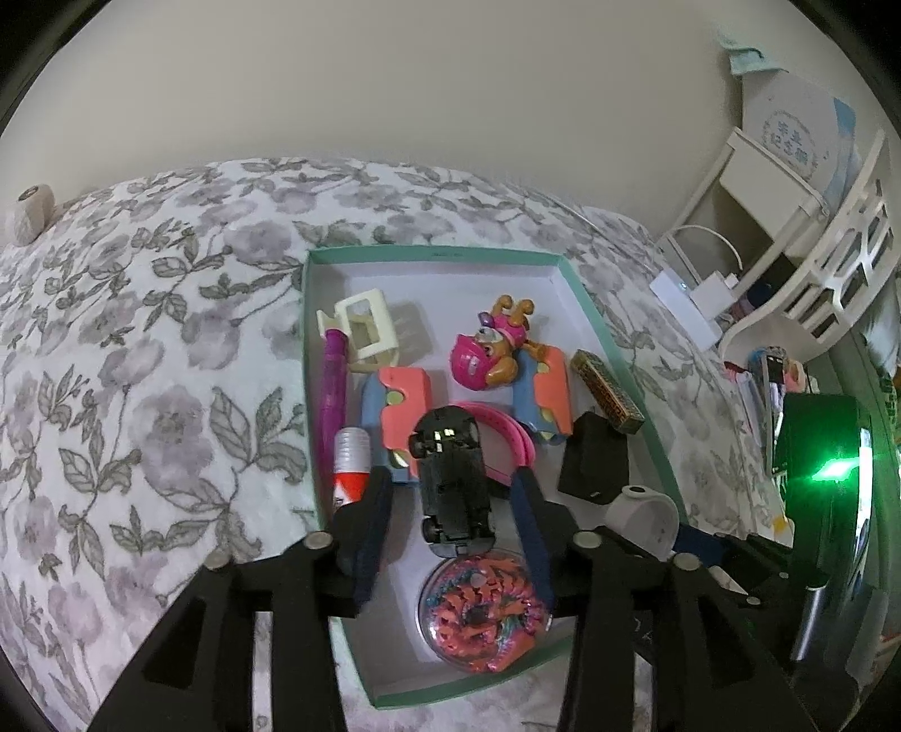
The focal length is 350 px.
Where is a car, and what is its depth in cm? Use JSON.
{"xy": [453, 483], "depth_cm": 16.1}
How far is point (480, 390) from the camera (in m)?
0.239
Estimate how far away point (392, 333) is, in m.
0.208
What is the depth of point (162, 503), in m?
0.148
